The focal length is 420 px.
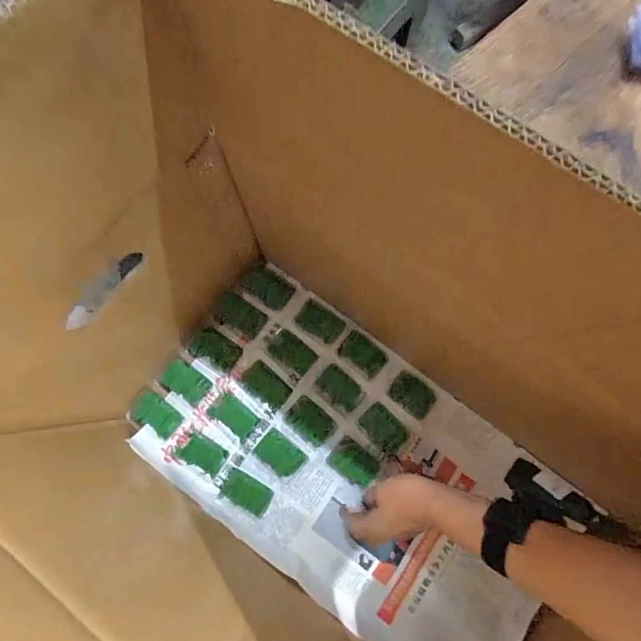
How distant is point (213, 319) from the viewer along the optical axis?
0.582 m

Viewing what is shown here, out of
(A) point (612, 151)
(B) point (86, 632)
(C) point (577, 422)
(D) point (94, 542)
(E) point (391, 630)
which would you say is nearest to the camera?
(B) point (86, 632)

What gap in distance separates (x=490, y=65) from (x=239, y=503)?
61.1 centimetres

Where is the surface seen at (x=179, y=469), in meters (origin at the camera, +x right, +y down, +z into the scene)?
(-0.183, 0.194, 0.543)

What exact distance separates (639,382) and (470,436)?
0.815 feet

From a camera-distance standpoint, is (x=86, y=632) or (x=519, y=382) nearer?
(x=86, y=632)

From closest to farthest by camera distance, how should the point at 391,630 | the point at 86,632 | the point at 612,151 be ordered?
the point at 86,632
the point at 612,151
the point at 391,630

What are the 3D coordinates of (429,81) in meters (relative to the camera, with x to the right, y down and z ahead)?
(0.040, -0.088, 0.154)

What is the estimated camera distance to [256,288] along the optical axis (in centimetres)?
58.1

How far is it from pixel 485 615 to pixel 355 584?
0.164 metres

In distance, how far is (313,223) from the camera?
582 millimetres

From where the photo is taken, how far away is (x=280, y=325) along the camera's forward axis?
1.904 feet

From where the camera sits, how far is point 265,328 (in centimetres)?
57.9

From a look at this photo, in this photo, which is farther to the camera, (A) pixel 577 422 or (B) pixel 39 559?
(A) pixel 577 422

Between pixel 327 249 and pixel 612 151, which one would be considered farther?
pixel 327 249

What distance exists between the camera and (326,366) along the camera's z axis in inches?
22.51

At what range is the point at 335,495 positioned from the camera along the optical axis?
553 mm

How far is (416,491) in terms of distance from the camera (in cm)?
42.0

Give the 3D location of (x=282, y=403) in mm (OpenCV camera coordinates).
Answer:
(-51, 112, 563)

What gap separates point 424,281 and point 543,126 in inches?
9.92

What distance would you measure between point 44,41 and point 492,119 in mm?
186

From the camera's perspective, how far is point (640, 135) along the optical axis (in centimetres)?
46.1

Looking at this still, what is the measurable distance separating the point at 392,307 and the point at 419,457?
23.4cm
